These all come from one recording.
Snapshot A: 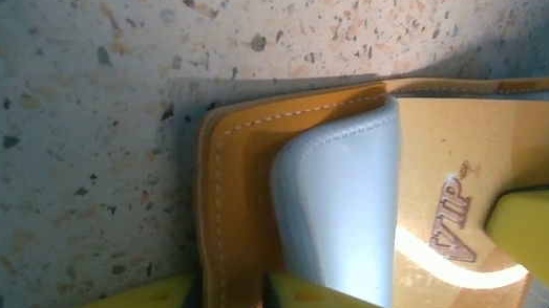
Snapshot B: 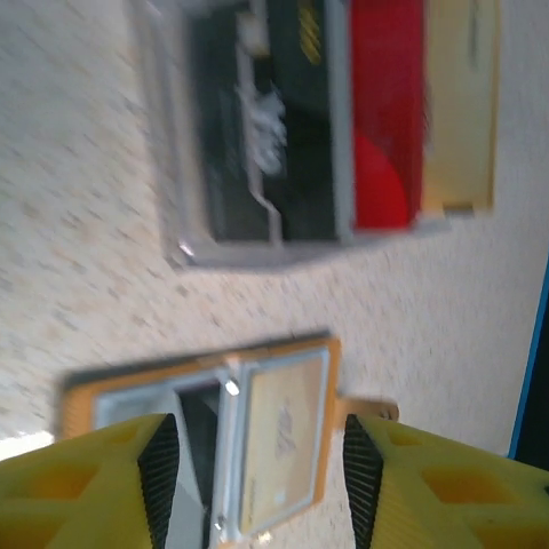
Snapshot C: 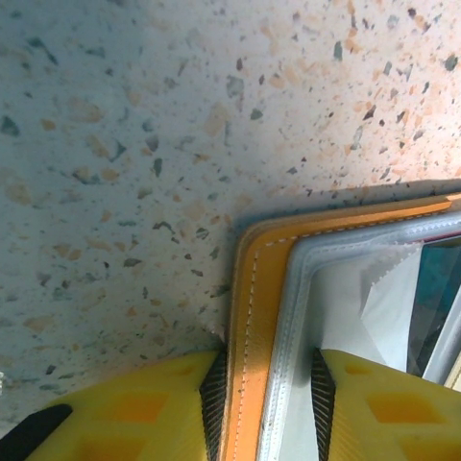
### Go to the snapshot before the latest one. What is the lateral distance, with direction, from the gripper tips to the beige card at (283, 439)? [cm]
1.2 to the right

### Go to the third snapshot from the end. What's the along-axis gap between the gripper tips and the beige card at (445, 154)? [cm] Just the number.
3.2

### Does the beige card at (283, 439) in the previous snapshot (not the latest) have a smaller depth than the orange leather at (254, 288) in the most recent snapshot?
Nope

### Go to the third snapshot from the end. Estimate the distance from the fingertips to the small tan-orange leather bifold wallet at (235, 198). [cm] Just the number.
2.7

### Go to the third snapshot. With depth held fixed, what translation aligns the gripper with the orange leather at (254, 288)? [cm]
0.3 to the left / 2.8 up

